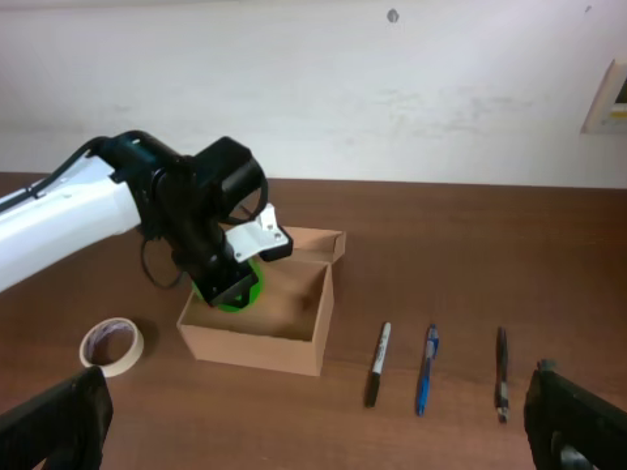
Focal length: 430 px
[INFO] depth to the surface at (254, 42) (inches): 28
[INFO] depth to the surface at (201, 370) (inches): 25
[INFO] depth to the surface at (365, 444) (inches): 22
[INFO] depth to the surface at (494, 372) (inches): 24
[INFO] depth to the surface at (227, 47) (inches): 28
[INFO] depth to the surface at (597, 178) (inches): 32
